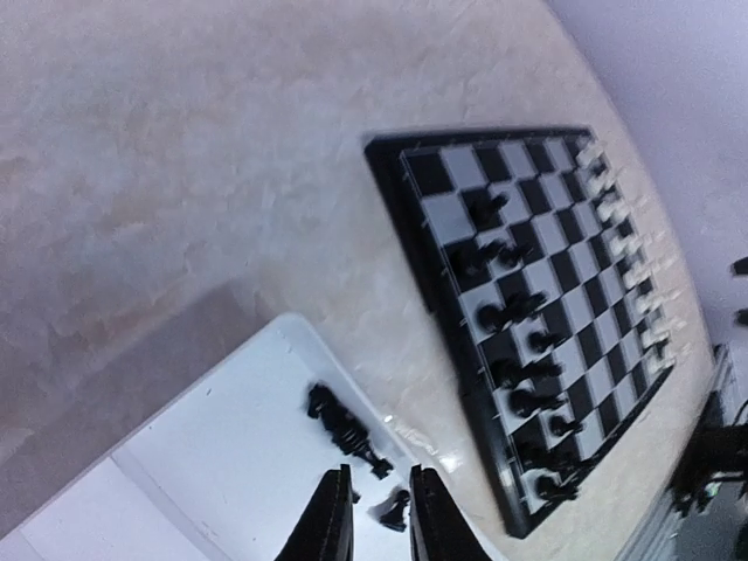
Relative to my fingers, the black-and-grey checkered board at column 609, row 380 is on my right.
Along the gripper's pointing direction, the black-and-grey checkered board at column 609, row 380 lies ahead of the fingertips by 17 cm.
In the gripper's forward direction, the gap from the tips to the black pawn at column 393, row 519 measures 6 cm.
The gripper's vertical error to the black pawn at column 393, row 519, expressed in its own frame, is 12 cm down.
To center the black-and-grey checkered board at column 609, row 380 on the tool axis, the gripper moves 19 cm right and 12 cm down.
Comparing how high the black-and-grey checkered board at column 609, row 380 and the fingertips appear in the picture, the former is higher.
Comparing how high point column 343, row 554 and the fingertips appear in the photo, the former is lower.
